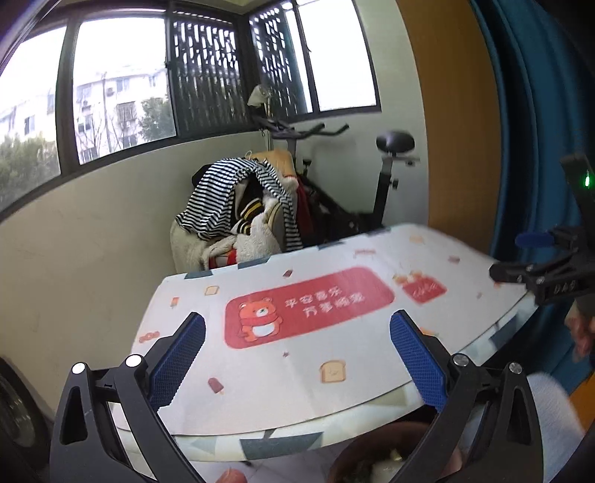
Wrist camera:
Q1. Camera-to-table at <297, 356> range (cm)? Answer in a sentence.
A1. From the viewpoint of this photo, the table at <297, 356> is 37.4 centimeters away.

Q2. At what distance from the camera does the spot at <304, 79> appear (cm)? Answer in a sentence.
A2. The scene depth at the spot at <304, 79> is 144.7 centimeters.

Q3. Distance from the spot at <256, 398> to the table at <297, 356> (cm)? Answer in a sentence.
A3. The segment joining the table at <297, 356> and the spot at <256, 398> has a length of 10.8 centimeters.

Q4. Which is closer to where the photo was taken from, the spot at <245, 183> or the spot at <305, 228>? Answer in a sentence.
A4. Between the spot at <245, 183> and the spot at <305, 228>, the one more in the foreground is the spot at <245, 183>.

